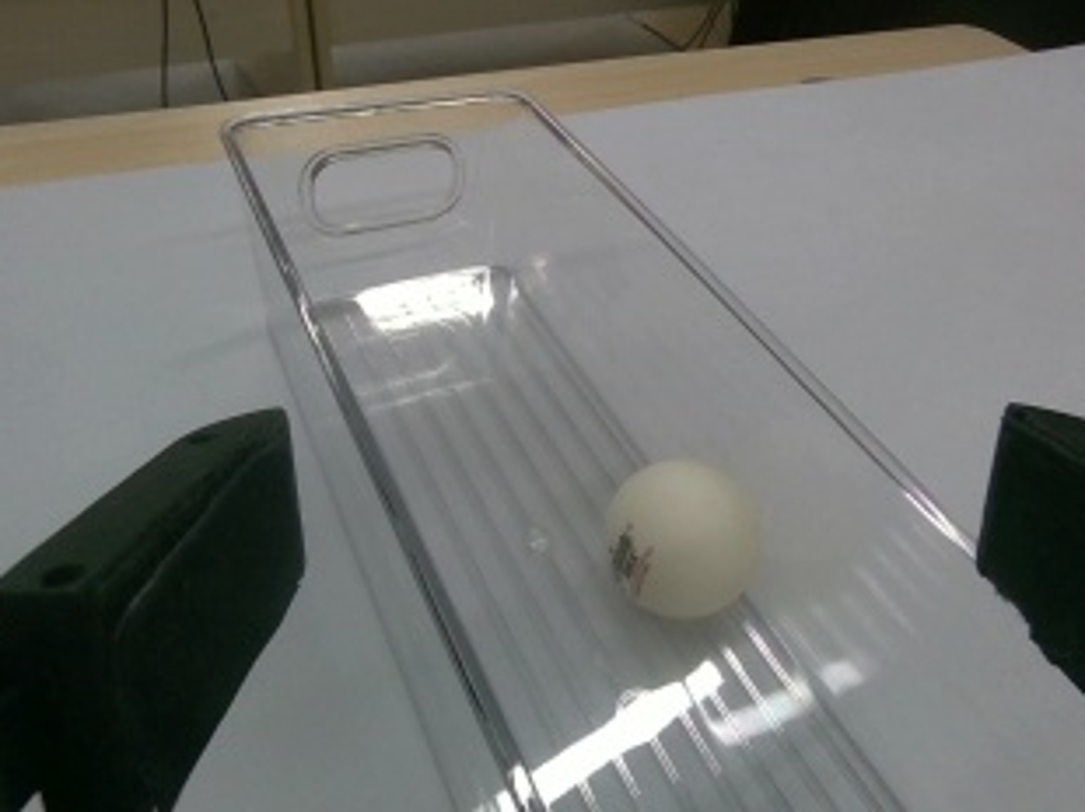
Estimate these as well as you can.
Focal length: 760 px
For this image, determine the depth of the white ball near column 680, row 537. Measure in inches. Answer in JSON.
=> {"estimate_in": 7}
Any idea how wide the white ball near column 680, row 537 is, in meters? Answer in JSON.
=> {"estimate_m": 0.03}
